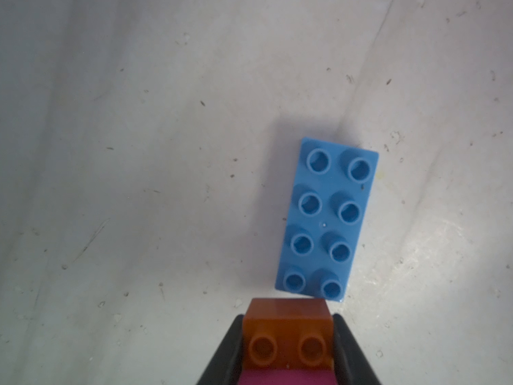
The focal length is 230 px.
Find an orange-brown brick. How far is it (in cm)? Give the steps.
Position in the image: (287, 327)
Edge pixels: (242, 333), (332, 334)
Size in the image = sqrt((332 - 242)^2 + (334 - 333)^2) = 90 px
True size ≈ 3.1 cm
Depth = focal length * true size / size in the image = 230 * 3.1 / 90 = 7.9 cm
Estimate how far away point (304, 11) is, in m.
0.10
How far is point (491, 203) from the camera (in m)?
0.11
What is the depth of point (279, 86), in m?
0.10
